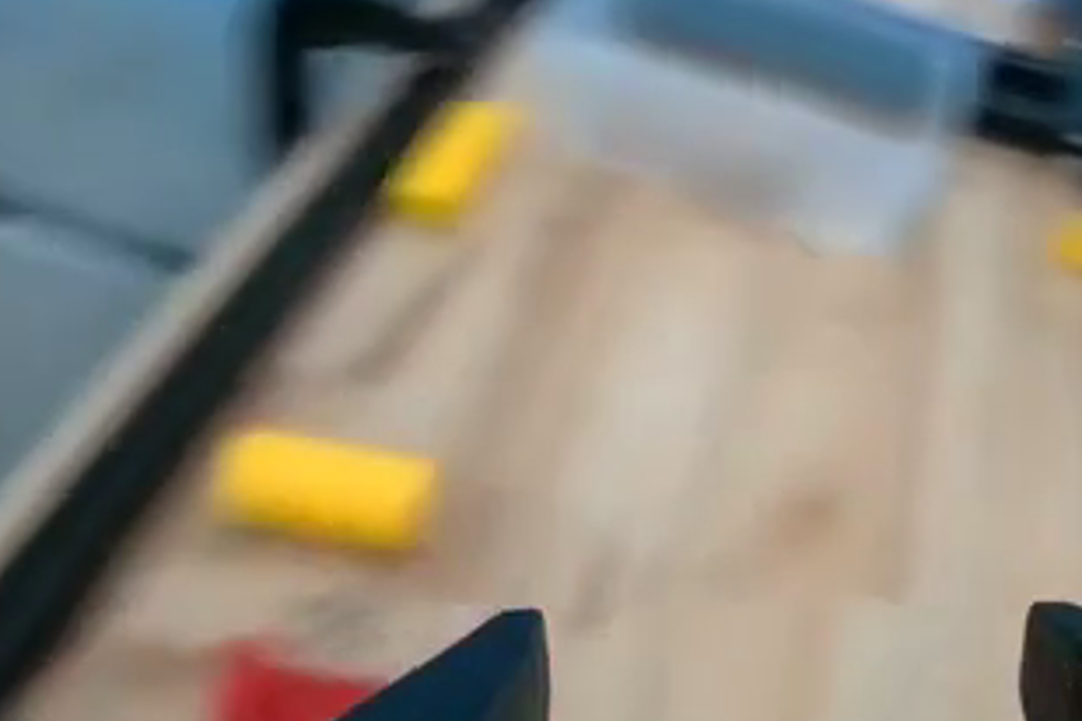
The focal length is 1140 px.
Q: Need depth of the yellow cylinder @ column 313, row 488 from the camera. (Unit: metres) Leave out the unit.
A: 0.359
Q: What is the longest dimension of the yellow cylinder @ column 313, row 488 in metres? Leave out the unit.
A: 0.068
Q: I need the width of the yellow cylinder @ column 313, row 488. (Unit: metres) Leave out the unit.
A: 0.033
